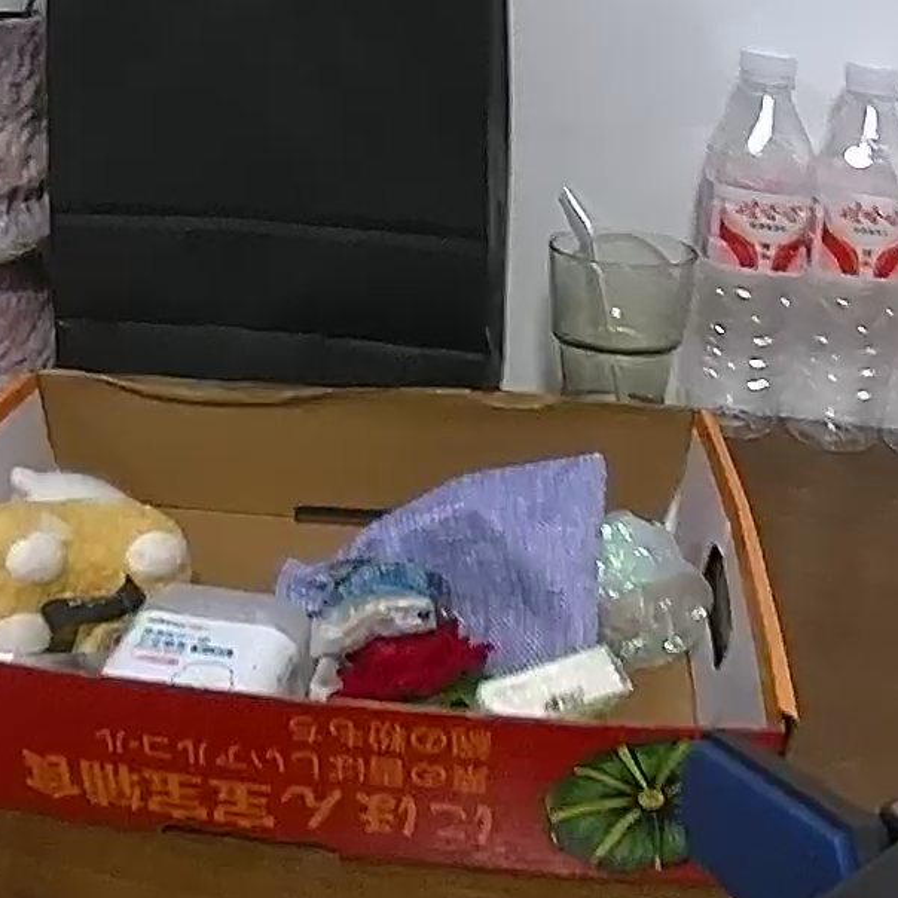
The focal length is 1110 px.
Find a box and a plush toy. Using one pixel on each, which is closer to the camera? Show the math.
Box: at (260, 473), depth ≈ 53.8 cm
Plush toy: at (54, 568), depth ≈ 39.9 cm
Compare the depths: 39.9 < 53.8
Closer: plush toy
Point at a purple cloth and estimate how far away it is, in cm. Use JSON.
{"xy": [509, 534], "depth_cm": 41.4}
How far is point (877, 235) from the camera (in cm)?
55.0
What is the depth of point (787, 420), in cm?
62.2
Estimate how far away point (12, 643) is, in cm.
39.6
